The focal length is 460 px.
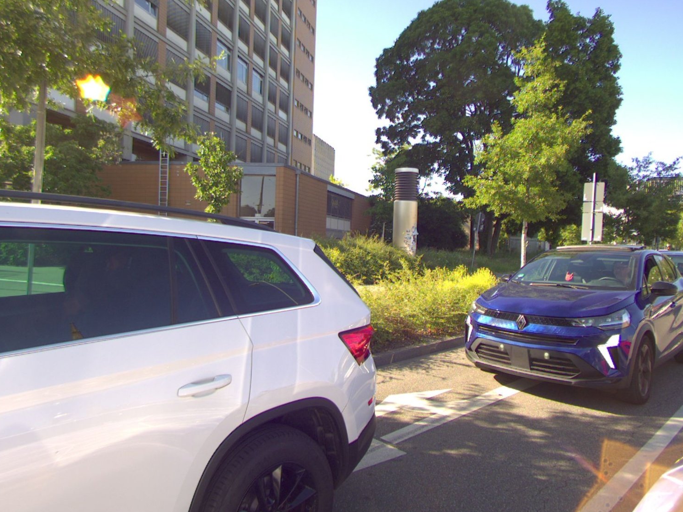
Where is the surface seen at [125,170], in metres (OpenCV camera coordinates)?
(-11.79, -4.47, 24.10)

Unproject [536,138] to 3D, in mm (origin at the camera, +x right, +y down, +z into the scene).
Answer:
(4625, -2712, 11237)

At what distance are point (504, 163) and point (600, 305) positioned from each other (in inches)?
283

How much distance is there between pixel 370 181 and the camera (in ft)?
74.7

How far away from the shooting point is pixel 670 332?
5490mm

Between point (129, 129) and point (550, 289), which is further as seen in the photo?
point (550, 289)

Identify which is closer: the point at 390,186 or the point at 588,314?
the point at 588,314

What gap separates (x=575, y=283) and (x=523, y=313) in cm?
100

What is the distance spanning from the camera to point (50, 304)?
103 inches

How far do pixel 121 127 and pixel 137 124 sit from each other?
0.53 meters

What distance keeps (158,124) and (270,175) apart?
19.5 m

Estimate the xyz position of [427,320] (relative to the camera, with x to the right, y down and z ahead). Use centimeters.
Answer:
(141, 103, 772)

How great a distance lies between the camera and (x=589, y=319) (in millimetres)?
4784

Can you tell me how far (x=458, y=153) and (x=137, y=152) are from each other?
23.4m

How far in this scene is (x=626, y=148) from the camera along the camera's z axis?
30833 millimetres

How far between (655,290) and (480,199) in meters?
6.90

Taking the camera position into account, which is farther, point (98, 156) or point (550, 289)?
point (98, 156)

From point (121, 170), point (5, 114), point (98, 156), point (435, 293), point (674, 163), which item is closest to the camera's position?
point (5, 114)

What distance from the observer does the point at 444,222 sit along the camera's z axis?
42383 millimetres

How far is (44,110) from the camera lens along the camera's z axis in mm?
4211

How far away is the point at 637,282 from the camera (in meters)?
6.23

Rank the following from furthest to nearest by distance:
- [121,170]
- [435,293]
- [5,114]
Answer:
[121,170], [435,293], [5,114]

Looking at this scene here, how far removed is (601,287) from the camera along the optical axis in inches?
205
